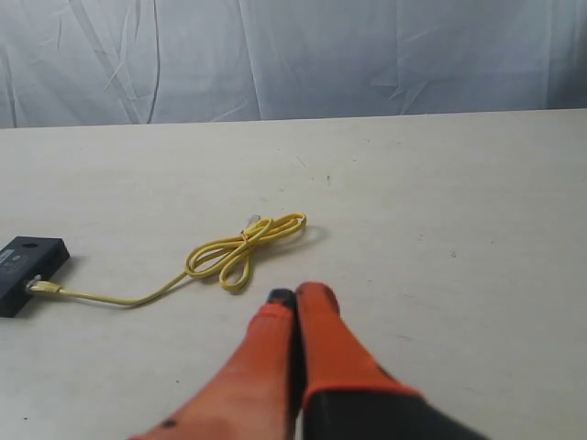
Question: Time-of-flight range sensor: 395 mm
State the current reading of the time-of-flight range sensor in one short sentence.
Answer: The time-of-flight range sensor reads 395 mm.

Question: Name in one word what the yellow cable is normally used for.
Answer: Networking

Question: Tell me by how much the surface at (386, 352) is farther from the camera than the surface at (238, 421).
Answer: around 25.4 cm

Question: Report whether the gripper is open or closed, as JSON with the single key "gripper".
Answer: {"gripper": "closed"}

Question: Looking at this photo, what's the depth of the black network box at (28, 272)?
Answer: around 40.6 cm

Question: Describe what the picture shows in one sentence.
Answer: An orange gripper reaches over a pale tabletop where a coiled yellow cable is plugged into a small black box, with a grey sheet hanging behind.

